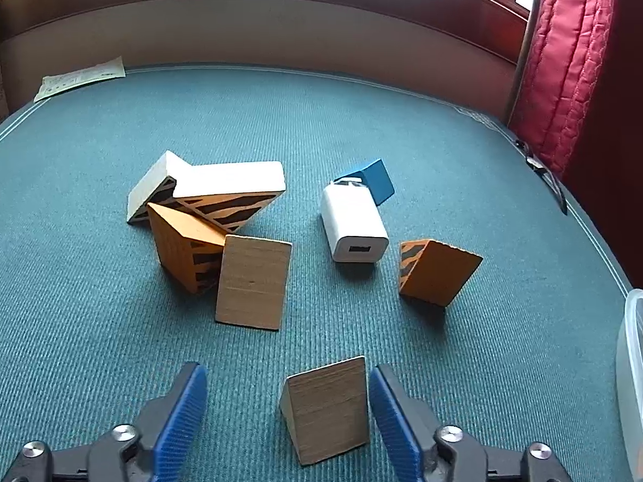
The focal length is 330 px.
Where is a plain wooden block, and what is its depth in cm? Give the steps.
Pixel: (253, 284)
Endpoints: (247, 327), (258, 238)
Span in the image = √((258 - 247)² + (327 - 238)²) = 90 px
Physical span ≈ 4.0 cm
Distance = focal length × physical span / span in the image = 330 × 4.0 / 90 = 14.7 cm
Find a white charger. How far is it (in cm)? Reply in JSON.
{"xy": [355, 228], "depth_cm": 16.5}
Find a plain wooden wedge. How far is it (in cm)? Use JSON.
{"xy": [328, 412], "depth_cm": 10.9}
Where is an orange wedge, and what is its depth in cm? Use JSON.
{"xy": [437, 271], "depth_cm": 14.9}
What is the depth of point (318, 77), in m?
0.403
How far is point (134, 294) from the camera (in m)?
0.148
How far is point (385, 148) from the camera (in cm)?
27.6
